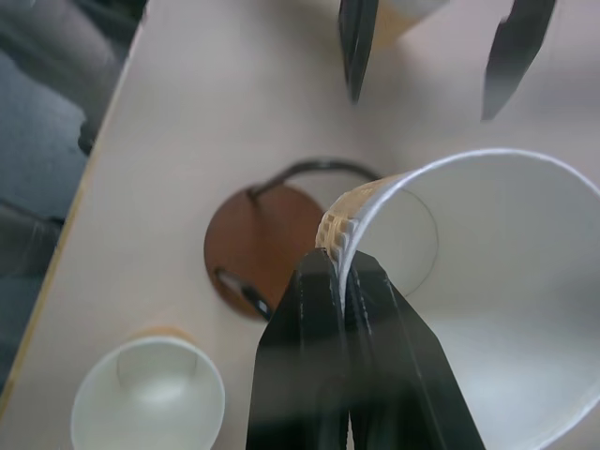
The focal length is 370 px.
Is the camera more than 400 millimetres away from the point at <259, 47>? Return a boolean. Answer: false
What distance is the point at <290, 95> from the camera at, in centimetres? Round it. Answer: 31 centimetres
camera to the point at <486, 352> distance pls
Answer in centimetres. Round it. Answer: 11 centimetres
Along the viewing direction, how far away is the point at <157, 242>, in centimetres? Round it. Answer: 27 centimetres
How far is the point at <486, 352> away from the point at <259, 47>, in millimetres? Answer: 284 millimetres
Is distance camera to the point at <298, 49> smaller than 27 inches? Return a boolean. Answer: true
